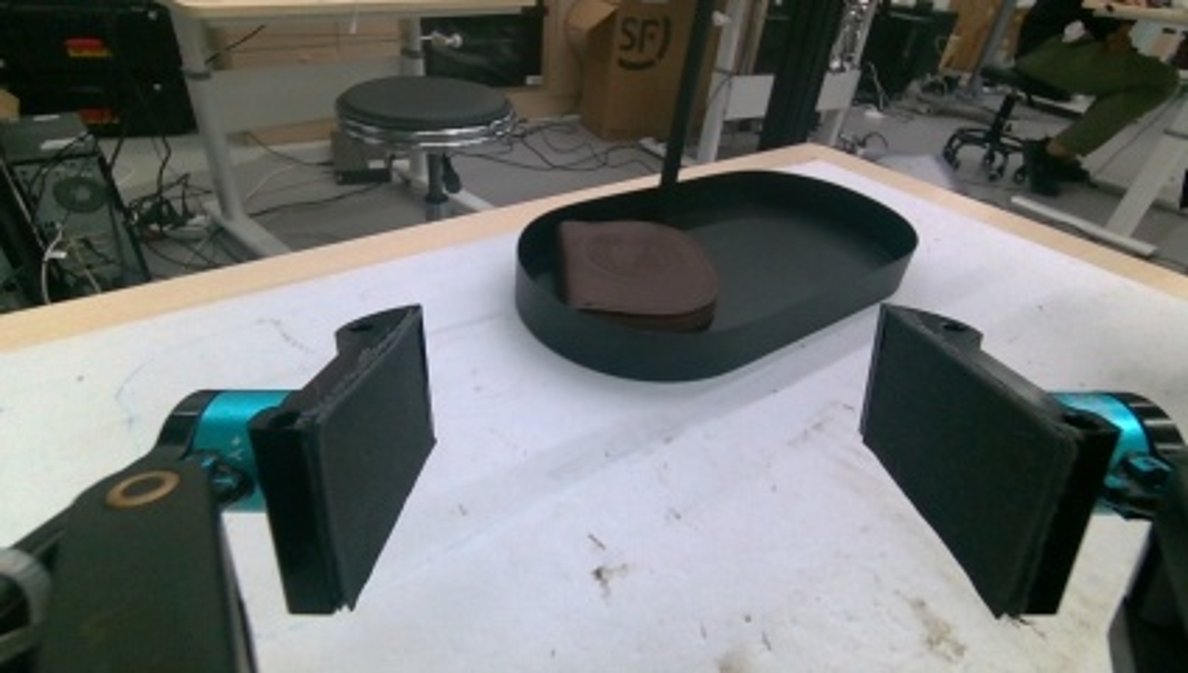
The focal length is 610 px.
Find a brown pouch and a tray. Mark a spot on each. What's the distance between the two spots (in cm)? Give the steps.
Brown pouch: at (637, 267), depth ~ 33.6 cm
Tray: at (811, 248), depth ~ 45.2 cm
Offset across the image ~ 14.0 cm
Depth offset = 45.2 - 33.6 = 11.6 cm
Distance = sqrt(offset across the image**2 + depth offset**2) = sqrt(14.0**2 + 11.6**2) = 18.2 cm
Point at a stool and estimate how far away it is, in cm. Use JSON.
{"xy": [430, 116], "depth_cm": 102.2}
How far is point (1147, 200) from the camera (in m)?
2.18
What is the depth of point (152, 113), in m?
2.07
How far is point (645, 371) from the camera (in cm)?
30.1
